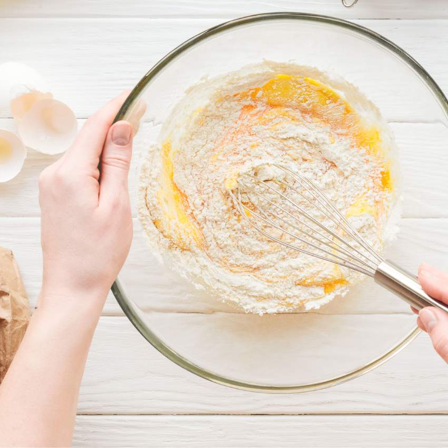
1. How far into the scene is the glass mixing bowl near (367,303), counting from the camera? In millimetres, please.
529
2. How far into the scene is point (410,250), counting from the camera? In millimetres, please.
532
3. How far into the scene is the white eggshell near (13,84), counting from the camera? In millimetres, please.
563
